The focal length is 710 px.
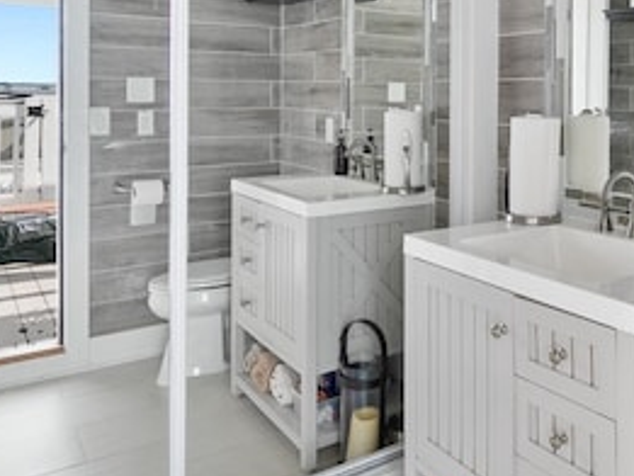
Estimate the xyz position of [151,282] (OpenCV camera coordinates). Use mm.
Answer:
(-416, 99, 2084)

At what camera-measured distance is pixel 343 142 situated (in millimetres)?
2372

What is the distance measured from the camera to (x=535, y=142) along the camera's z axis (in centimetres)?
200

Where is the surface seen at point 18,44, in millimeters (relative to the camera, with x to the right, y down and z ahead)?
(-714, -491, 1878)

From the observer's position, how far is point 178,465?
214cm

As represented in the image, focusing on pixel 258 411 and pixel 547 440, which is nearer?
pixel 547 440

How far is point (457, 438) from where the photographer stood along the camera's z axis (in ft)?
6.10

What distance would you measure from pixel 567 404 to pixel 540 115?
106 cm

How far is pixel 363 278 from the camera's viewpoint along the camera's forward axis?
241cm

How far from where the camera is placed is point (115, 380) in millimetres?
2165

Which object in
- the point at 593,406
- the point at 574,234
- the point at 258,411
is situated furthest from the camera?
the point at 258,411

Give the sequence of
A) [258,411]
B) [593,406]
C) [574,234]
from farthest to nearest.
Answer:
1. [258,411]
2. [574,234]
3. [593,406]

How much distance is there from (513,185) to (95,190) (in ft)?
3.80

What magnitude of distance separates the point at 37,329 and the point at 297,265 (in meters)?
0.69

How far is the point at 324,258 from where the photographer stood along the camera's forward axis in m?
2.33

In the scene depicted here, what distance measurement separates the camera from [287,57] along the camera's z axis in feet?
7.13

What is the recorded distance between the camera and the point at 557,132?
79.2 inches

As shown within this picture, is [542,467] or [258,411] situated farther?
[258,411]

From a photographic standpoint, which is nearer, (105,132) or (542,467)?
(542,467)

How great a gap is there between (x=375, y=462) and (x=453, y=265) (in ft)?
2.96

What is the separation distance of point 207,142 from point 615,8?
1.24 meters

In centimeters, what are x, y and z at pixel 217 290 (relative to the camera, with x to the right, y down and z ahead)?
(-26, 13, 216)

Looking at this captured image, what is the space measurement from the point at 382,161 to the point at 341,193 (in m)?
0.20
